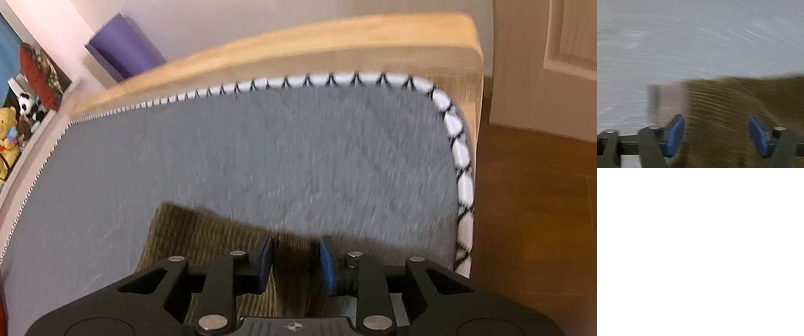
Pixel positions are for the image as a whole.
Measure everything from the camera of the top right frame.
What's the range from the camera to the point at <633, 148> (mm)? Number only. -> 91
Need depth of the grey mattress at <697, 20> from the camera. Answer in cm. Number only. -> 48.7
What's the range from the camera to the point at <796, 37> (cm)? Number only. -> 45.8
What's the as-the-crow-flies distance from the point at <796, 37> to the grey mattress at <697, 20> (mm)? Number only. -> 257
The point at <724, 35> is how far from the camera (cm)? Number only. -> 45.1
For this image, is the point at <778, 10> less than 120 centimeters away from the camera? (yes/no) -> Yes
